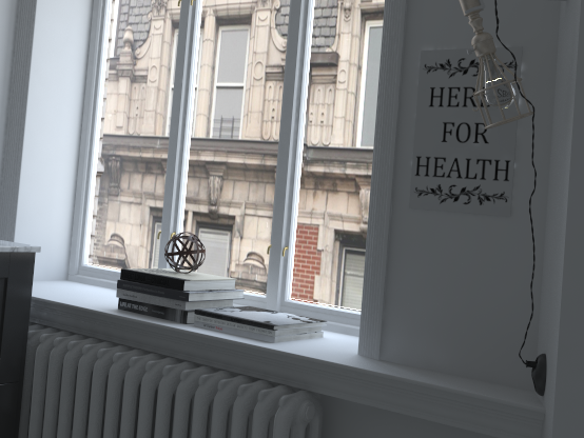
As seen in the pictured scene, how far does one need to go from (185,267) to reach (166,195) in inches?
18.1

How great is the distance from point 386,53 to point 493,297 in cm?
78

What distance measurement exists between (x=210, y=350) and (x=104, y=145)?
1.41 m

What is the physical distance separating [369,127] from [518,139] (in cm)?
79

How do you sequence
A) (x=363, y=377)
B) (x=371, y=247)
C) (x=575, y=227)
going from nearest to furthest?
(x=575, y=227) < (x=363, y=377) < (x=371, y=247)

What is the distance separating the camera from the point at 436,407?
249cm

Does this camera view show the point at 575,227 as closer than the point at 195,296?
Yes

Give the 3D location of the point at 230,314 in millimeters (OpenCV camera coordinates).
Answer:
(-200, 307, 3052)

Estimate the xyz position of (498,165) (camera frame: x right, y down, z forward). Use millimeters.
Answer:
(556, -145, 2541)

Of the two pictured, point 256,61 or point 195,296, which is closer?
point 195,296

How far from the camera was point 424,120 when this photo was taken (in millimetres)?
2682

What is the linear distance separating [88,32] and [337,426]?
216 centimetres

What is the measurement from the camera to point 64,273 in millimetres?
4085

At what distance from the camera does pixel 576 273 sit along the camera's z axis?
2146 mm

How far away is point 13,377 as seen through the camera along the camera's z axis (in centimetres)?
328

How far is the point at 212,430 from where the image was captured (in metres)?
2.80

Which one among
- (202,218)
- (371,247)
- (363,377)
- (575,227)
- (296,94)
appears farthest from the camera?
(202,218)

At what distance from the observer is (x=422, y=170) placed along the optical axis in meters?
2.68

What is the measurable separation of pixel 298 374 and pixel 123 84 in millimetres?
1760

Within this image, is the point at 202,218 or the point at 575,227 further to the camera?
the point at 202,218

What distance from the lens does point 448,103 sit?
263 centimetres

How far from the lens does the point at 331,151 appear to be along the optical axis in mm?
3308

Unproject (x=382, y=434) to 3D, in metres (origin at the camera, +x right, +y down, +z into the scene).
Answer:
(0.26, 0.61, 2.74)
